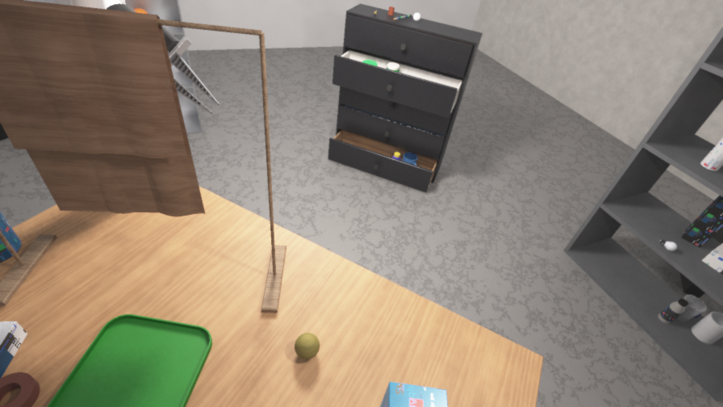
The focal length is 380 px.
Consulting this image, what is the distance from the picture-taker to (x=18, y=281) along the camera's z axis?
2.227 ft

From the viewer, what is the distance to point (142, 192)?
0.61m

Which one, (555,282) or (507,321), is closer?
(507,321)

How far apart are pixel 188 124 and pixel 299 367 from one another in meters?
1.98

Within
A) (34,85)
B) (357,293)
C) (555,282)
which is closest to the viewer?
(34,85)

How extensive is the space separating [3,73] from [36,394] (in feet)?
1.48

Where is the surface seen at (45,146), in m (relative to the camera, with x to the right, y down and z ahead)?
(-0.441, -0.079, 0.527)

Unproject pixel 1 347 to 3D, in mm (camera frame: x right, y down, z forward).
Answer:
(-542, 217, 568)

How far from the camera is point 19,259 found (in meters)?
0.69

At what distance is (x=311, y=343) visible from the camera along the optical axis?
2.053ft

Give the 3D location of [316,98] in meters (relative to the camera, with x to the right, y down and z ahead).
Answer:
(-0.318, -0.742, 2.678)

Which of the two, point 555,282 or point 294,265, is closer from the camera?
point 294,265

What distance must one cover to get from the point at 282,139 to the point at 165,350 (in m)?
1.74

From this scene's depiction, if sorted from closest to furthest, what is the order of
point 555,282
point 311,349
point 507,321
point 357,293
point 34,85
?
point 34,85, point 311,349, point 357,293, point 507,321, point 555,282

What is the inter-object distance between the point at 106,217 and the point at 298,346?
21.22 inches

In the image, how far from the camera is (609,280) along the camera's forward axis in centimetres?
168.1

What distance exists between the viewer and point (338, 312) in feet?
2.36

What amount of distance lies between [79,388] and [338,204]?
1365 millimetres

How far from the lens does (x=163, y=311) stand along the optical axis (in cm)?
68.1

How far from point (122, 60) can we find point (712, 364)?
2034 mm

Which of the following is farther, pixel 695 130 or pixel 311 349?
pixel 695 130

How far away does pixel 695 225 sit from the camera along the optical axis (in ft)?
4.71

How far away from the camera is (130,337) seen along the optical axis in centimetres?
63.5
